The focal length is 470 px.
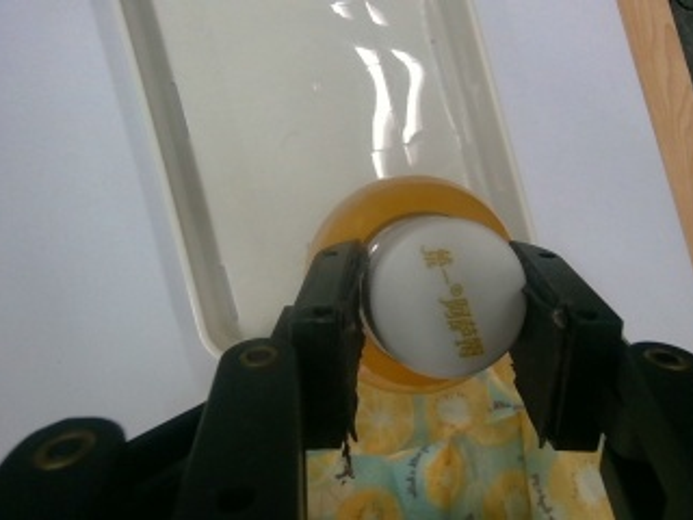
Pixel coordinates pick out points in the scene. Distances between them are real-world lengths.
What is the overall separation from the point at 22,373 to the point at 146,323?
69 mm

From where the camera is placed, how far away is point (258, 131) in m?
0.300

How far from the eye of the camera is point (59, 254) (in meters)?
0.284

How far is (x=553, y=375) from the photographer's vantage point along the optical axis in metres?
0.077

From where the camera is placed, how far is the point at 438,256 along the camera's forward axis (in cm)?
9.1

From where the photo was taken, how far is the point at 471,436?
0.300m

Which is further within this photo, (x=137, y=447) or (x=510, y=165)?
(x=510, y=165)

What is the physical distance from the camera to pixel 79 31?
289mm

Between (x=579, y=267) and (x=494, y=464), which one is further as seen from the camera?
(x=579, y=267)

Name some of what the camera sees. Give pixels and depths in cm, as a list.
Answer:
- bottle [445, 310]: 9.0 cm
- tray [256, 163]: 30.0 cm

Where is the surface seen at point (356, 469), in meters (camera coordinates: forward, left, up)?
(0.301, -0.007, -0.134)

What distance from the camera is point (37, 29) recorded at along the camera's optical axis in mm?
286

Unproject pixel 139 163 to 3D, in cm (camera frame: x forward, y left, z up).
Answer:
(29.1, 12.2, 5.7)

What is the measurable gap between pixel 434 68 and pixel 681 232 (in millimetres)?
233

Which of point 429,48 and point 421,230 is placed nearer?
point 421,230

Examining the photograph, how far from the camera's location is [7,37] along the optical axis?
283 mm

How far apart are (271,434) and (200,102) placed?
0.909 ft

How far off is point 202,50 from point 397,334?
0.883 ft
